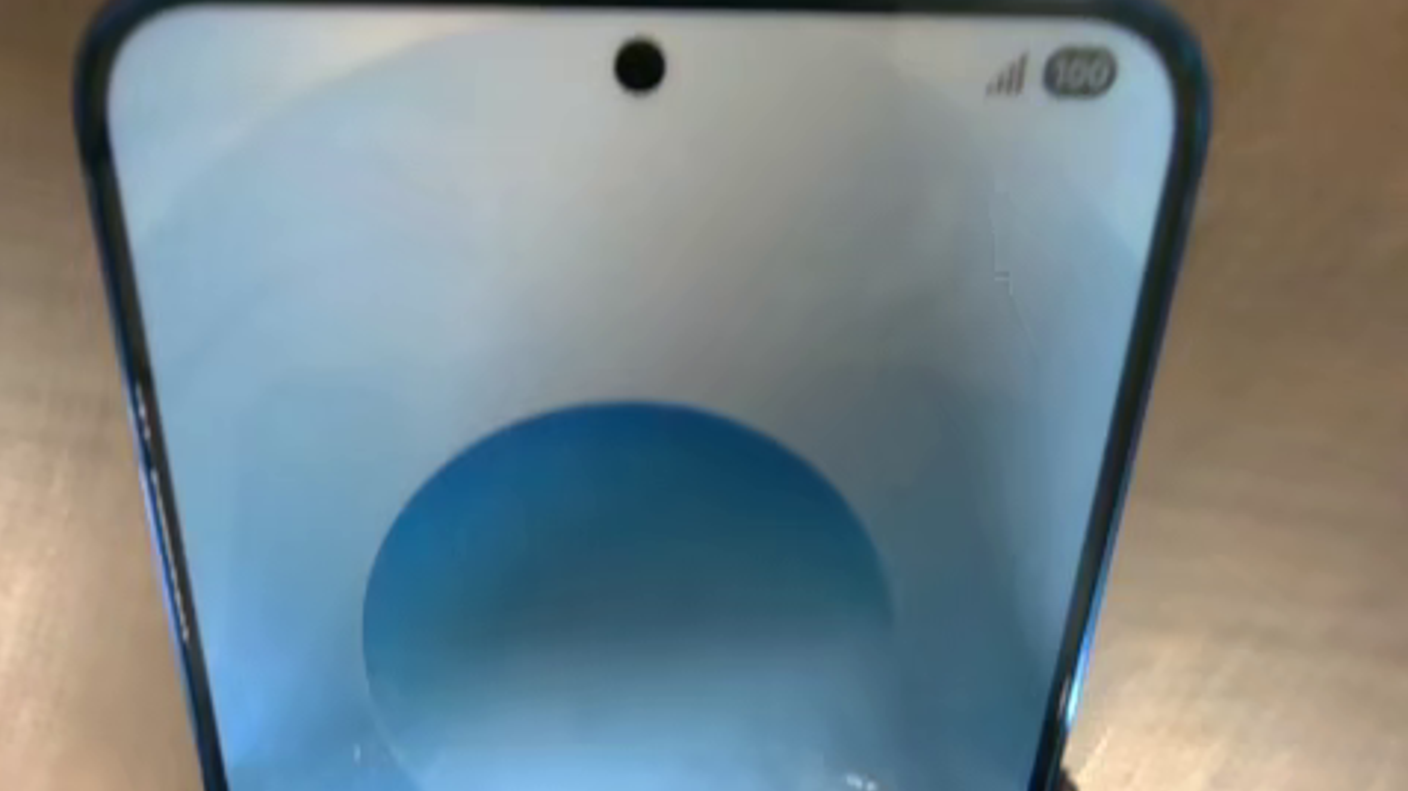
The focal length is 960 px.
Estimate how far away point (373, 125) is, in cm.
6.4
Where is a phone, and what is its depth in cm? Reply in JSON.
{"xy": [639, 287], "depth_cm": 6.9}
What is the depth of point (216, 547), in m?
0.07
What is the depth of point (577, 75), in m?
0.06
